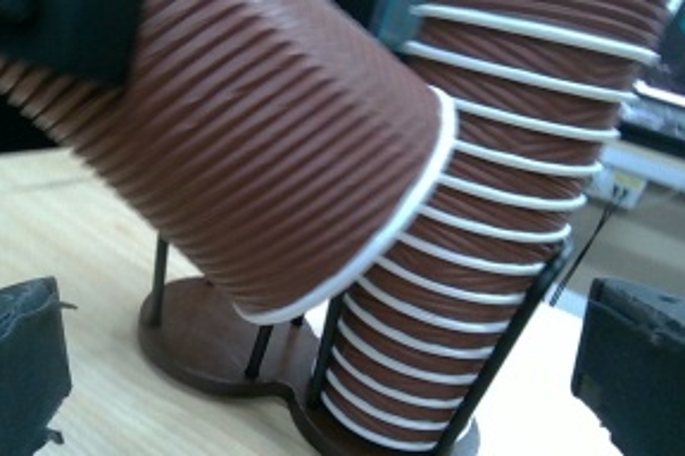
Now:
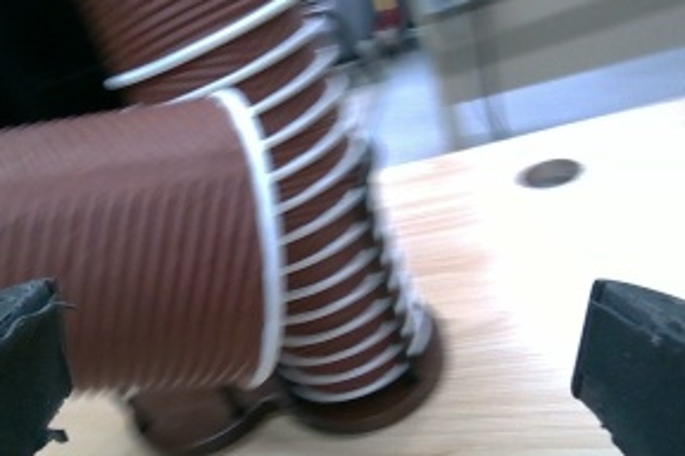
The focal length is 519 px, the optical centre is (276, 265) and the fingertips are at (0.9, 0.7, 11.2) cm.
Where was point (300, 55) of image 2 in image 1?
[602, 109]
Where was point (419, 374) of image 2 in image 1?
out of view
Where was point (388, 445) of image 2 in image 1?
out of view
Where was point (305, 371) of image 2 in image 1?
[341, 377]
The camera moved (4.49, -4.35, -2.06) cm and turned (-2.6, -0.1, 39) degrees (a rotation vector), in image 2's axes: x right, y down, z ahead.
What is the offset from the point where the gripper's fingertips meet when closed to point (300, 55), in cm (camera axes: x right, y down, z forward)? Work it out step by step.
Same point in image 1: (602, 109)
Lens distortion: small
Without the rotation = (602, 109) rotated by (2.6, 0.1, -39) degrees = (428, -92)
Parallax in y = -92 - 55 = -147 px
Pixels from centre = -92 - 265 = -357 px
Depth = (focal length · move down - pixels from centre · move ahead) / parallax = (519 · (-4.35) - (-357) · (-2.06)) / (-147) = (-2257.65 - 735.42) / (-147) = -2993.07 / (-147) = 20.4 cm
Right of the camera = (x - centre x) · depth / focal length = (300 - 276) · 20.4 / 519 = 0.9 cm
Down from the camera = (y - centre y) · depth / focal length = (55 - 265) · 20.4 / 519 = -8.3 cm
From the fingertips = (right, down, depth) - fingertips = (0.9, -8.3, 20.4) - (0.9, 0.7, 11.2) = (0.0, -9.0, 9.2) cm
Would closing now pinch that exact spot? no
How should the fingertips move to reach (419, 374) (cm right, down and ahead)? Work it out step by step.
Same point in image 1: out of view, so can't triangulate
Estimated depth ≈ 27.2 cm
Right of the camera = (x - centre x) · depth / focal length = (419 - 276) · 27.2 / 519 = 7.5 cm
Down from the camera = (y - centre y) · depth / focal length = (374 - 265) · 27.2 / 519 = 5.7 cm
From the fingertips = (right, down, depth) - fingertips = (7.5, 5.7, 27.2) - (0.9, 0.7, 11.2) = (6.6, 5.0, 16.0) cm
Would closing now pinch that exact spot? no
